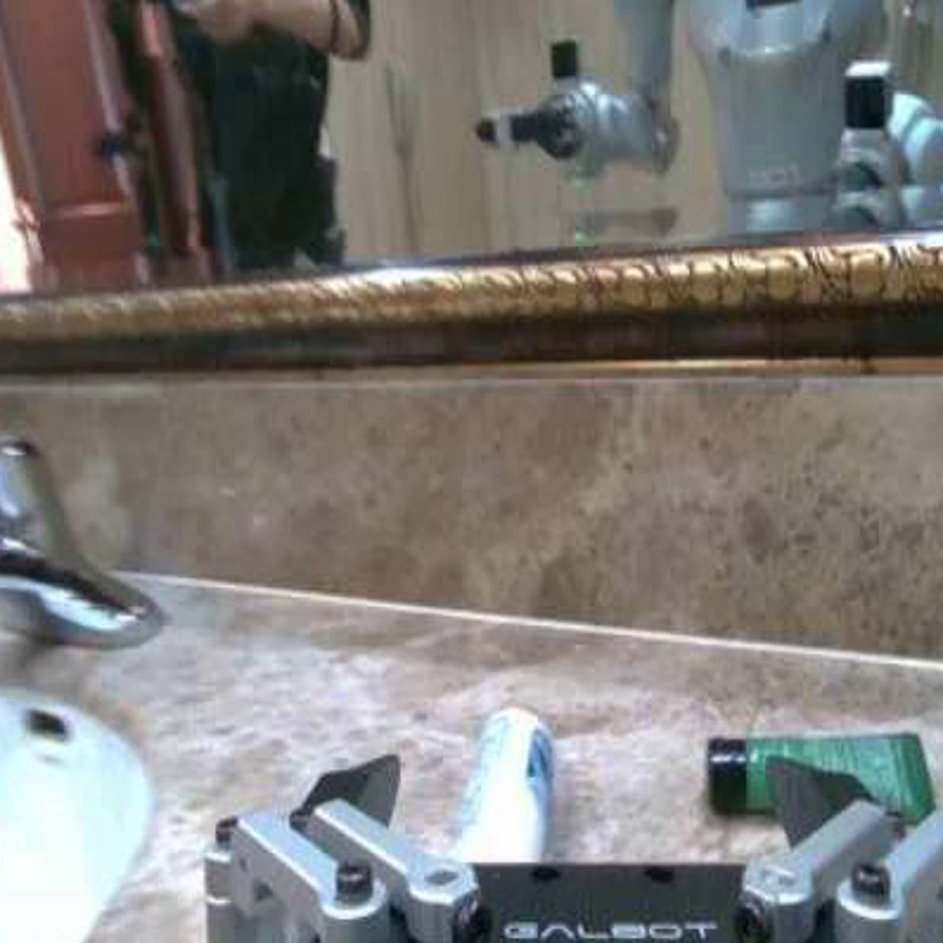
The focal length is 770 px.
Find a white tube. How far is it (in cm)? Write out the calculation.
Position in the image: (510, 778)
Endpoints: (471, 778), (554, 798)
Size in pixels = sqrt((554 - 471)**2 + (798 - 778)**2) = 85 px
Actual size ~ 3.8 cm
Distance = focal length * actual size / size in pixels = 770 * 3.8 / 85 = 34.4 cm
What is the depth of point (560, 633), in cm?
50.1
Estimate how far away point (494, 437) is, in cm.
49.1
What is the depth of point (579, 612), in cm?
50.2
